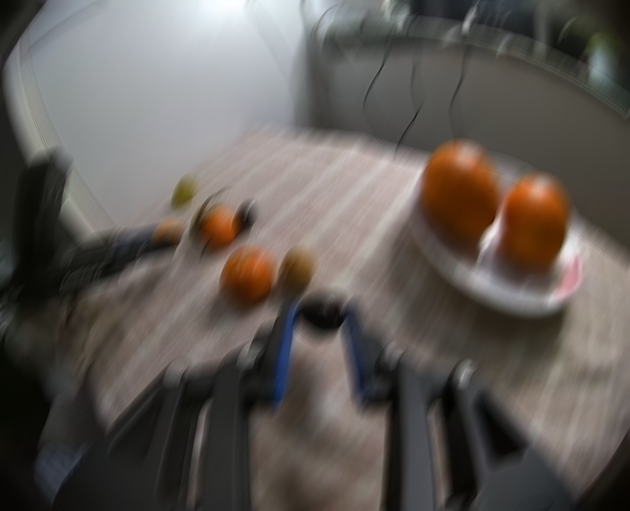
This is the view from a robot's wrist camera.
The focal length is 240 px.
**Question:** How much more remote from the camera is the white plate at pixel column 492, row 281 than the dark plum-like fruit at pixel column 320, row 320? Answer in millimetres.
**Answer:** 22 mm

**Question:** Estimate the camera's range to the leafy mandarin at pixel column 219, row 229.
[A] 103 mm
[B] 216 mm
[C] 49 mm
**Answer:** [B]

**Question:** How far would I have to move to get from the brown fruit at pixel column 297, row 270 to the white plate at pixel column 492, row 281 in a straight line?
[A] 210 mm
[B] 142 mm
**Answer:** [B]

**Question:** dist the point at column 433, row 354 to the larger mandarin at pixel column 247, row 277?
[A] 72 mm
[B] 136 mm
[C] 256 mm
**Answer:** [B]

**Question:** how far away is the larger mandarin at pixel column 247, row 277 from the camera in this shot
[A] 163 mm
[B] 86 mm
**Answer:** [A]

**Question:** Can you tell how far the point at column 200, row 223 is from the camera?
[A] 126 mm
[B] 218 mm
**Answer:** [B]

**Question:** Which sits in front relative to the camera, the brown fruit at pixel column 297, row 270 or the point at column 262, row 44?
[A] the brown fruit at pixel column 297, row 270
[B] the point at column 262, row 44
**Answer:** [A]

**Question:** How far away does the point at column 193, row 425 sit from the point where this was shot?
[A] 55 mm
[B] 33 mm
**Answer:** [A]

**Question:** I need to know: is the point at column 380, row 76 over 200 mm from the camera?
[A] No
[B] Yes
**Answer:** [B]

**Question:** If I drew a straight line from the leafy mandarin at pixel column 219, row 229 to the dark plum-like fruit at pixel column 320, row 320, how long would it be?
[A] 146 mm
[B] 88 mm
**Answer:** [A]

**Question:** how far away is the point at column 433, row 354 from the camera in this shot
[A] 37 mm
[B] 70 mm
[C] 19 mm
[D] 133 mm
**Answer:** [D]

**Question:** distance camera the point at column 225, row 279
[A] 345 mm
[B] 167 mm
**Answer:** [B]

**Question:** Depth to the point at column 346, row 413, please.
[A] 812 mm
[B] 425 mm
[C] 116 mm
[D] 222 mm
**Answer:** [C]

